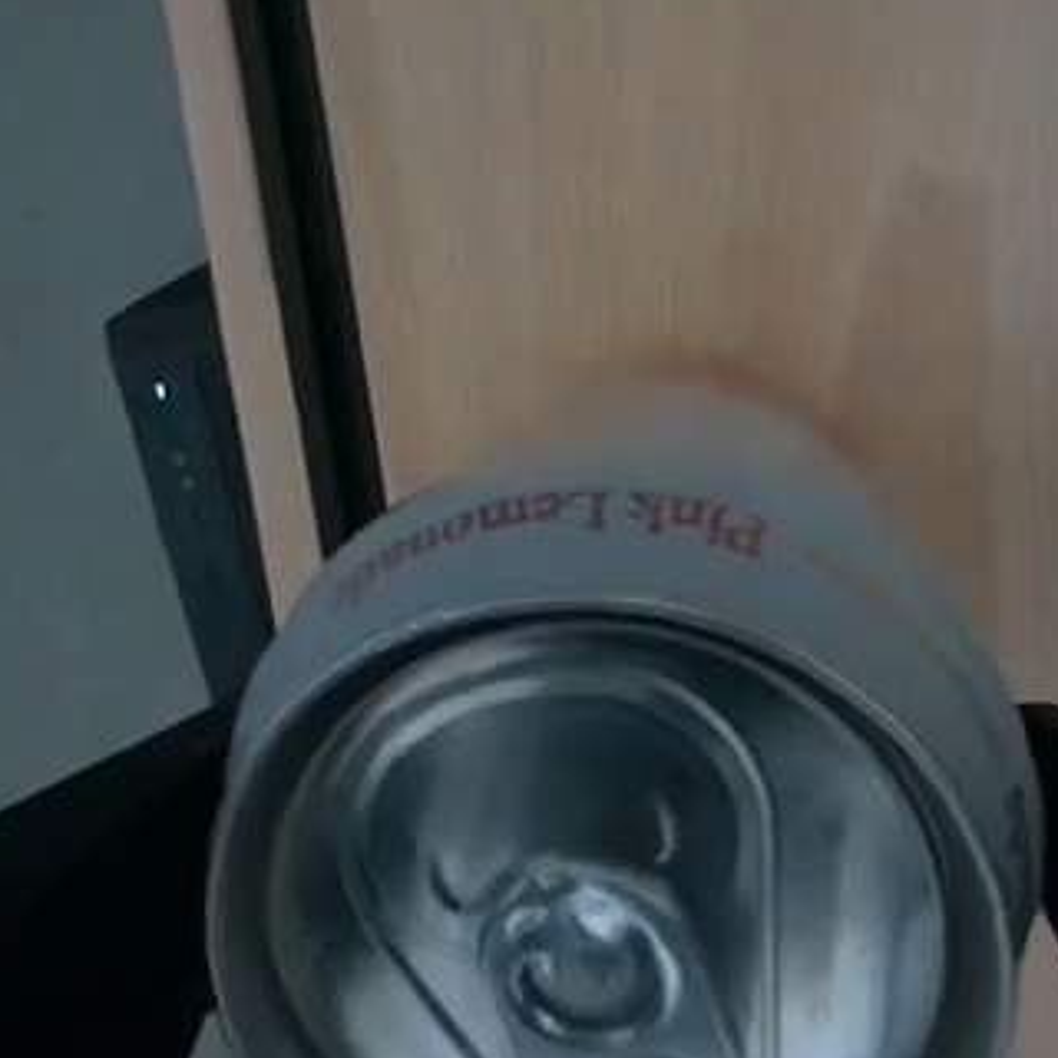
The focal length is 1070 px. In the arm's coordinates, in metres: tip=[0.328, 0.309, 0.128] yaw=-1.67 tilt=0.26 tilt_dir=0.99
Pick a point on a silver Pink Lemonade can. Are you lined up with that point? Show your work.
Silver Pink Lemonade can: pixel (616, 824)
Spot straight below the gripper: (655, 755)
Offset right in the image ~ 0.002 m
Offset up in the image ~ 0.008 m (measured in the arm's xy plane; from this camera angle, the point appears below the landing spot)
Image right, in the arm's axes = (cos(yaw), sin(yaw)) = (cos(-1.67), sin(-1.67)) = (-0.099, -0.995)
Image up, in the arm's axes = (-sin(yaw), cos(yaw)) = (0.995, -0.099)
Move = offset right * image right + offset up * image up = 0.002 * (-0.099, -0.995) + 0.008 * (0.995, -0.099) = (0.008, -0.003) m
Goal = tip + move = (0.328, 0.309) + (0.008, -0.003) = (0.336, 0.306) m
Distance to move = sqrt(0.008**2 + (-0.003)**2) = 0.009 m
Lined up (within 0.02 m)? 0.009 < 0.02, so yes
